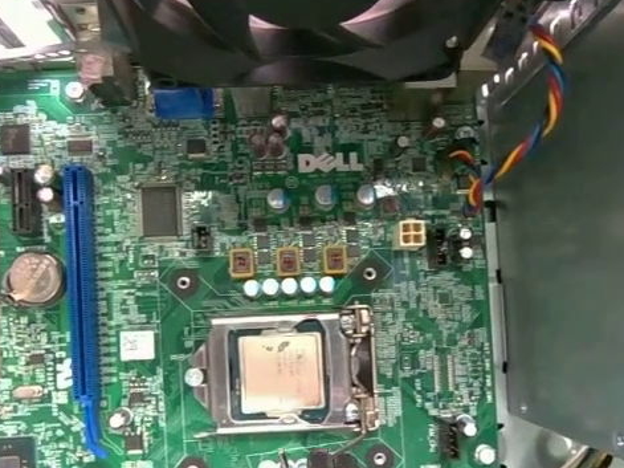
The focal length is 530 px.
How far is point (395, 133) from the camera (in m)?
0.22
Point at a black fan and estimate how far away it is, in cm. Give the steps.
Pixel: (196, 33)
Endpoints: (125, 33), (476, 33)
Size in pixels = 476 − 125 = 351 px
True size ≈ 9.4 cm
Depth = focal length × true size ÷ size in pixels = 530 × 9.4 ÷ 351 = 14.2 cm
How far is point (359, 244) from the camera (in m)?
0.21
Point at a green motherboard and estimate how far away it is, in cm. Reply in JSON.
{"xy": [264, 249], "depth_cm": 21.3}
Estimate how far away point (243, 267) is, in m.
0.21
